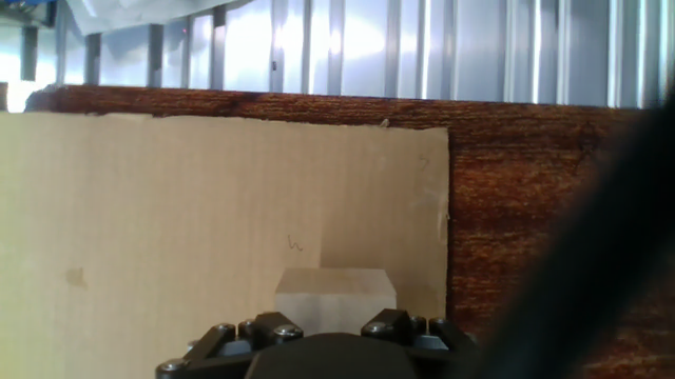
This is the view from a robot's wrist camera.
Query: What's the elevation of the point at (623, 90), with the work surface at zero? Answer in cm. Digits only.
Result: 0.0
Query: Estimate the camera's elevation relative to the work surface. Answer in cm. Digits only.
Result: 32.2
